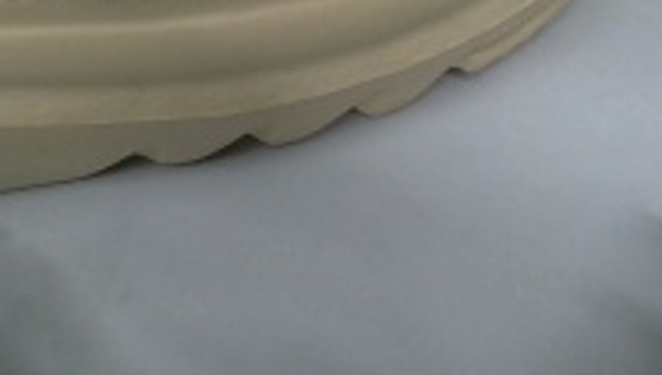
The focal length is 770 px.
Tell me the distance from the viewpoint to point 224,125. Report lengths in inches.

4.0 in

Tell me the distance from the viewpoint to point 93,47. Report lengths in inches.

3.4 in

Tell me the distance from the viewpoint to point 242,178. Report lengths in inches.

4.4 in

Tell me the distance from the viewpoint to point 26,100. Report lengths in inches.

3.5 in

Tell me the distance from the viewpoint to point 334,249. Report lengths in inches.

4.2 in

